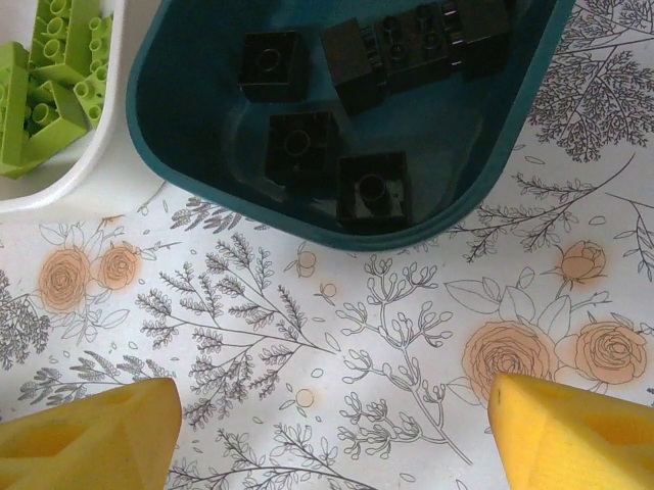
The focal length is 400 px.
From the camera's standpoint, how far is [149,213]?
0.792 feet

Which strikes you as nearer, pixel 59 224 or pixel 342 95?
pixel 342 95

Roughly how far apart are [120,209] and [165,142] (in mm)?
68

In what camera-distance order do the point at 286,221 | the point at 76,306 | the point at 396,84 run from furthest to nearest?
the point at 76,306 > the point at 396,84 > the point at 286,221

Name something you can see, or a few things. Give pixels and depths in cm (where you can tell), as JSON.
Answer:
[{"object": "dark teal tray", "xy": [466, 174]}, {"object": "white tray", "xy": [60, 190], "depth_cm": 17.7}]

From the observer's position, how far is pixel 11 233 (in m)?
0.268

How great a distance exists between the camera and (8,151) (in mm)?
228

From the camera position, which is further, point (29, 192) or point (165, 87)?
point (29, 192)

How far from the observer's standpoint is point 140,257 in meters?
0.238

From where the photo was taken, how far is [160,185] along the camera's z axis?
23.4 cm

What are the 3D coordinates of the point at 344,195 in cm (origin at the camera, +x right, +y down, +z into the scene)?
(0.7, -2.3, 18.7)

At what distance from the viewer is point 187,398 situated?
21.4 cm

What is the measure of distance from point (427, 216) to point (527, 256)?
4.9 cm

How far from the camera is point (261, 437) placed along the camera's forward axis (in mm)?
200

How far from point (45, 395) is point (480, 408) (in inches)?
9.75

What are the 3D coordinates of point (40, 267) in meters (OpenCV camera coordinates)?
(-0.188, 0.015, 0.256)

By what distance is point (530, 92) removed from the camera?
131 millimetres

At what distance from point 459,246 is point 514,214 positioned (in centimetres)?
2.9
